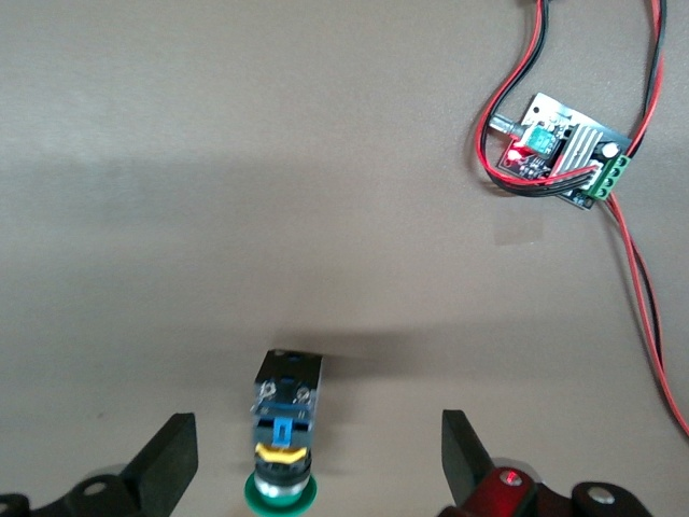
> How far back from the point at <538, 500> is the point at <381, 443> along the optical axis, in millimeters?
139 mm.
